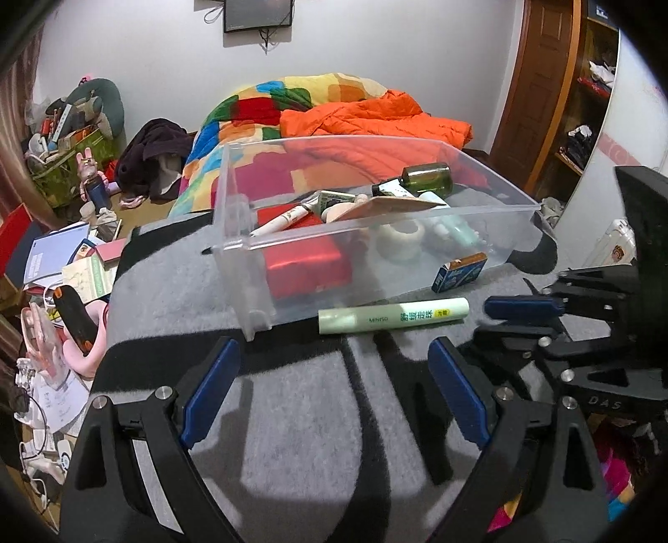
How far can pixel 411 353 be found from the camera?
0.495 ft

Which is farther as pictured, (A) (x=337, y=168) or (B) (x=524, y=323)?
(A) (x=337, y=168)

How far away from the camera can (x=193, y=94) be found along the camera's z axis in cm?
114.6

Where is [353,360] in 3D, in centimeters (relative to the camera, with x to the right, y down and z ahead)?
(1.1, 5.4, 14.7)

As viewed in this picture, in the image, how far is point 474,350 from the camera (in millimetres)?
151

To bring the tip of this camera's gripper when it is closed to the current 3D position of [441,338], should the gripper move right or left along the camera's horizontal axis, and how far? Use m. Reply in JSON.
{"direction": "right", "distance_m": 0.049}

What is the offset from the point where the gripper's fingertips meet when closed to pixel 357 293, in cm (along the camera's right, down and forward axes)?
(1.5, -2.0, 3.4)

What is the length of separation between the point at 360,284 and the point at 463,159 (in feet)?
0.692

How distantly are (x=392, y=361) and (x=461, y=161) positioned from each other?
0.237 meters

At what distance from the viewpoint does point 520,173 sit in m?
1.657

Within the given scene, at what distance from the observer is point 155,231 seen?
0.731 feet

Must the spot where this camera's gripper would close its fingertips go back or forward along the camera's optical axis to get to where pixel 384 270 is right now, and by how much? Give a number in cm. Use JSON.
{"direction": "forward", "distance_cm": 2.6}

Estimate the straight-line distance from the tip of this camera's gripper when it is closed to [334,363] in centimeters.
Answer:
2.5

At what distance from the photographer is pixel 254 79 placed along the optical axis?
122.2 cm

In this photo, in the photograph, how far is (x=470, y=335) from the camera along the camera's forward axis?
16.0 centimetres

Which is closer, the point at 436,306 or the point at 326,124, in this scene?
the point at 436,306

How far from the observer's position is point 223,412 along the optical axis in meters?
0.116

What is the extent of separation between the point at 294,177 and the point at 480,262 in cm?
19.6

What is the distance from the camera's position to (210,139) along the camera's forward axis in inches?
24.43

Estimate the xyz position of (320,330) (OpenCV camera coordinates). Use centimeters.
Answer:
(-0.9, 3.7, 15.2)

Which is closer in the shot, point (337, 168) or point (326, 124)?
point (337, 168)

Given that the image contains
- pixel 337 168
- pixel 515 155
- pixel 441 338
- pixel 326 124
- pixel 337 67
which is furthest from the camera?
pixel 515 155

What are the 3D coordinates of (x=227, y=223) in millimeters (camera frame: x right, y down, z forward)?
(-53, -23, 119)

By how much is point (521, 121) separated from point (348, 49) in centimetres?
153.2

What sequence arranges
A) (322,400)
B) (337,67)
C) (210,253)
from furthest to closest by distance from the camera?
(337,67) → (210,253) → (322,400)

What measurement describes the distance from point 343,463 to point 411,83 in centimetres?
207.4

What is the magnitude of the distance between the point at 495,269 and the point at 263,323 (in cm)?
21.1
